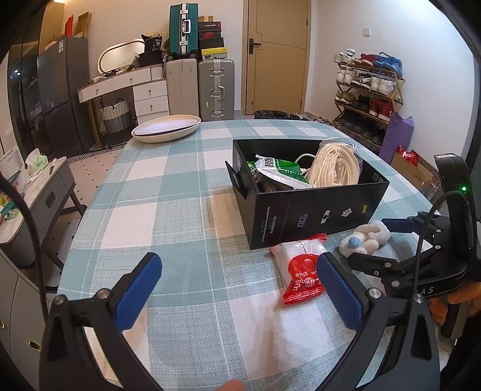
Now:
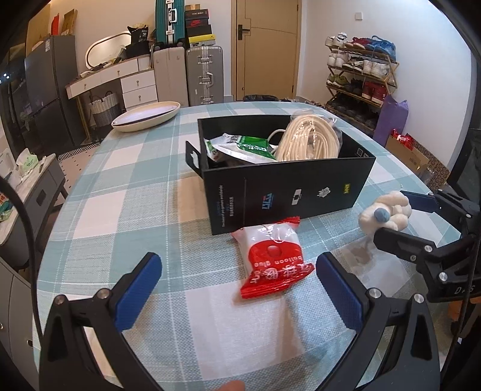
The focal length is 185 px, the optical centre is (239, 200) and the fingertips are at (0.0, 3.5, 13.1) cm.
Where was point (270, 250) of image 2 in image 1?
[306, 262]
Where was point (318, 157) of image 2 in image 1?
[343, 182]
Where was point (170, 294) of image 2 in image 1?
[215, 303]
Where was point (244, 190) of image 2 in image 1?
[286, 211]
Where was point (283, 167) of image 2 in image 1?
[319, 192]
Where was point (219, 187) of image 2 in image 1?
[267, 208]
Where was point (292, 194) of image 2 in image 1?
[322, 214]
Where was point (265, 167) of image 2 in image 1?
[306, 192]
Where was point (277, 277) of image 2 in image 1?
[313, 284]
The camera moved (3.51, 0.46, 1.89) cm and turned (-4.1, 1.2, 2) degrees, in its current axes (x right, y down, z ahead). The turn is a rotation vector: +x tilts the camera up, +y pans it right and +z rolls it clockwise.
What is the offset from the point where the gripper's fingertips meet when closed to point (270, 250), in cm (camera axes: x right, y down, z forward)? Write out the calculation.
Match in image 1: (306, 262)
Lens distortion: too large to triangulate
Depth by eye ≈ 13.9 cm
Right of the camera ≈ 2.4 cm
Down from the camera ≈ 3.9 cm
Offset = (right, down, depth) - fingertips = (2.4, 3.9, 13.9) - (0.0, 3.5, 13.1) = (2.4, 0.4, 0.8) cm
If I closed now, would that point be between the fingertips? maybe
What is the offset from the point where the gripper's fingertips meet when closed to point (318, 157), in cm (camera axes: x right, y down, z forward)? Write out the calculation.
Match in image 1: (343, 182)
Lens distortion: too large to triangulate
Depth by eye ≈ 17.2 cm
Right of the camera ≈ 8.0 cm
Down from the camera ≈ -4.3 cm
Offset = (right, down, depth) - fingertips = (8.0, -4.3, 17.2) - (0.0, 3.5, 13.1) = (8.0, -7.8, 4.1) cm
If I closed now, would that point be between the fingertips? no
